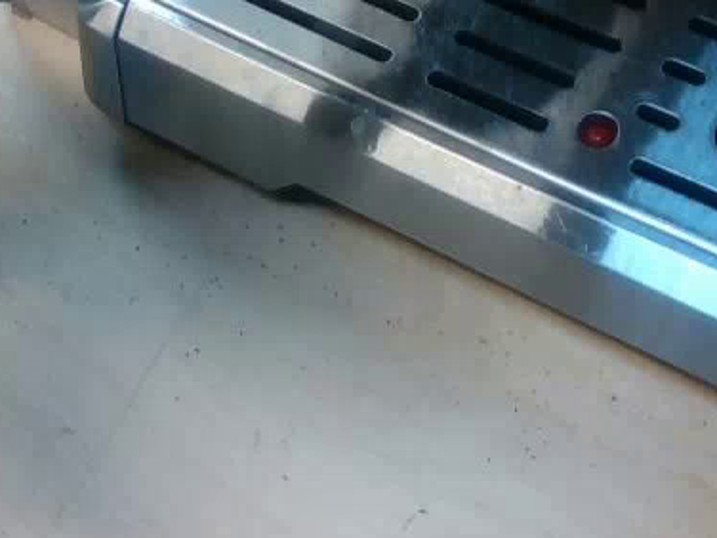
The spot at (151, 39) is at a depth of 0.342 m.
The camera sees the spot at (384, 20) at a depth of 0.336 m.
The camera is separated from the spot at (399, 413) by 0.344 m.
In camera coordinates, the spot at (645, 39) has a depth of 0.327 m.
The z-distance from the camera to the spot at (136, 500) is 0.338 m.
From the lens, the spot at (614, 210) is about 0.307 m away.
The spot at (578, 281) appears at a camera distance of 0.317 m.
